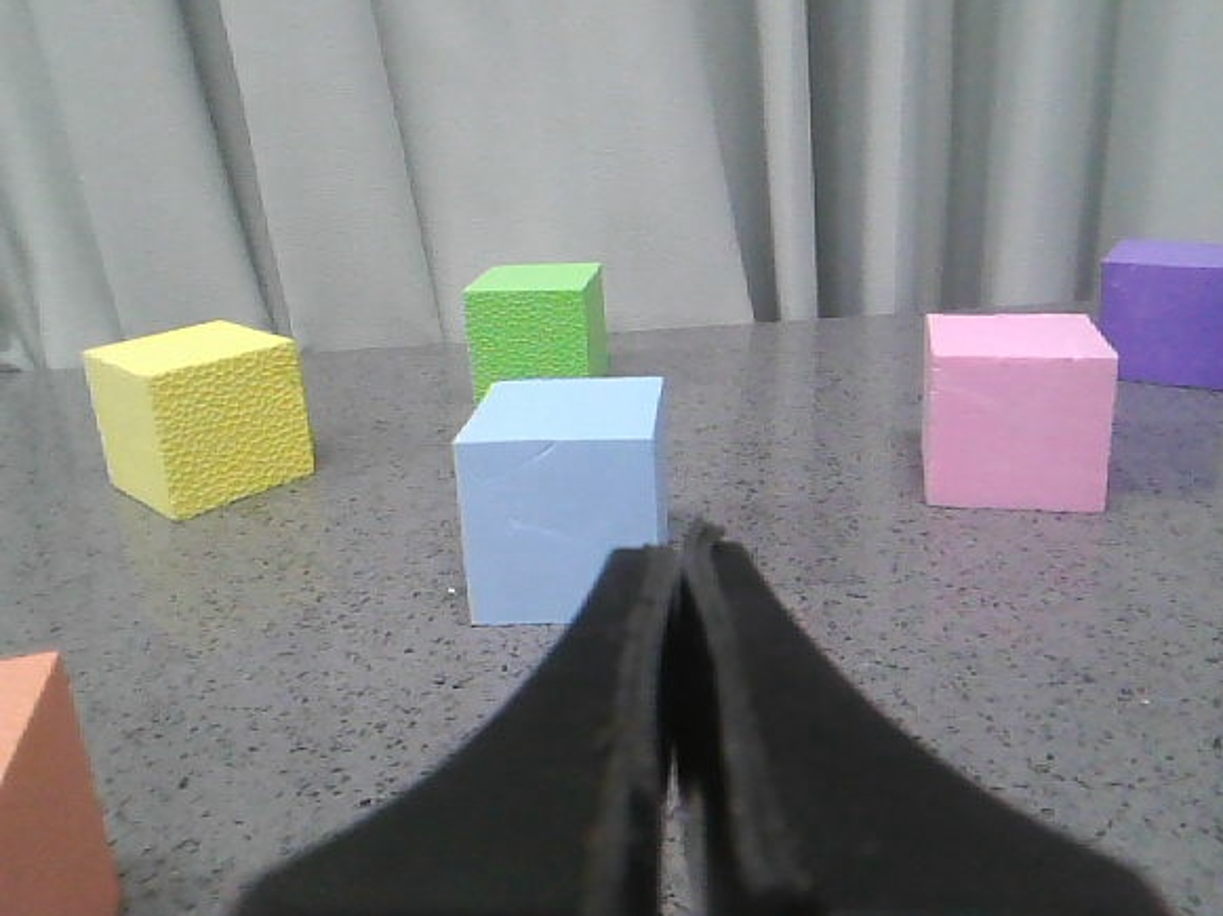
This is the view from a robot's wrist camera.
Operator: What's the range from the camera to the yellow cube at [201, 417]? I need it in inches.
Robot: That's 15.9 in.
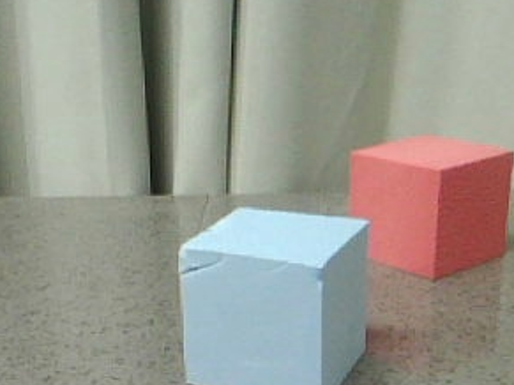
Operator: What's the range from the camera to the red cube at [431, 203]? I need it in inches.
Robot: That's 17.6 in.
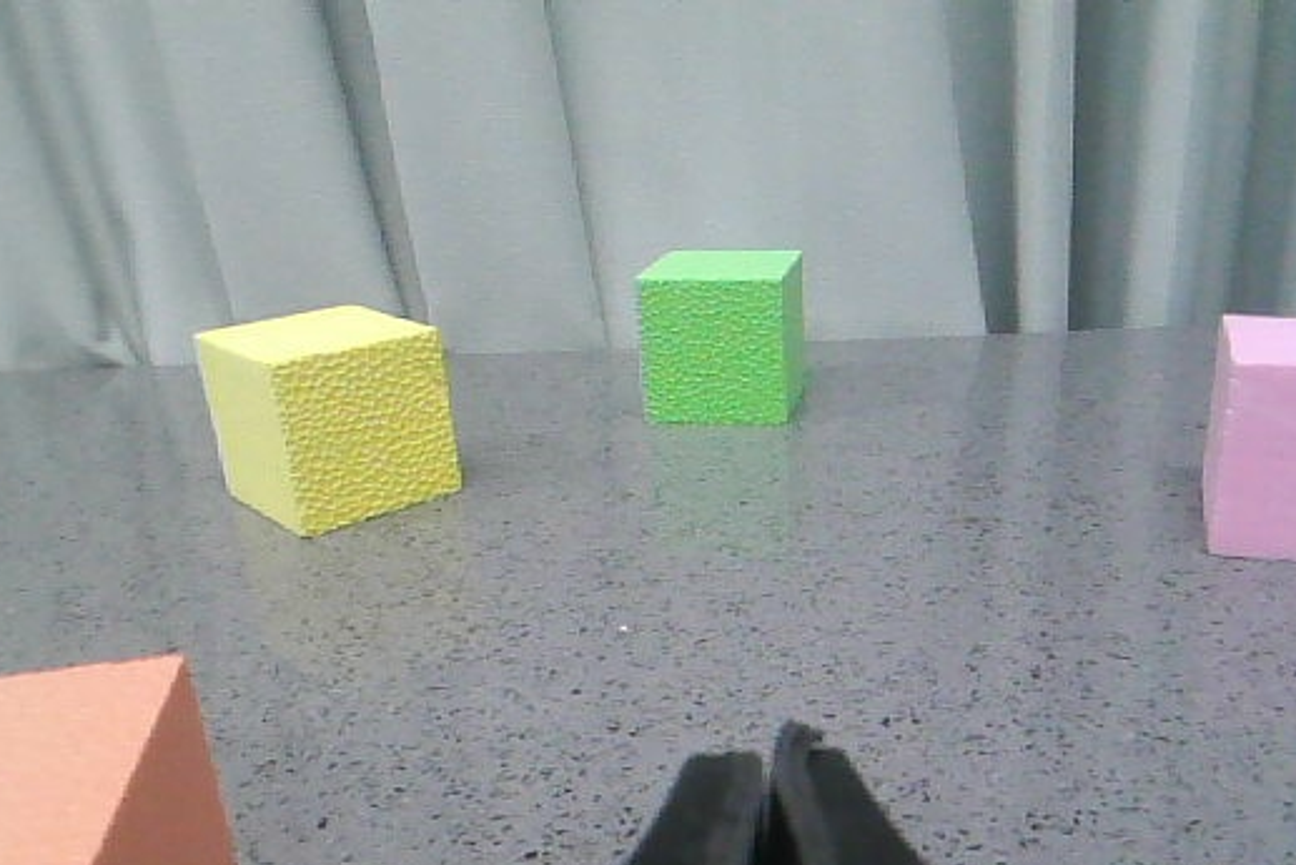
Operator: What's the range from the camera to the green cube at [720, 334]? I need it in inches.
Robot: That's 19.4 in.
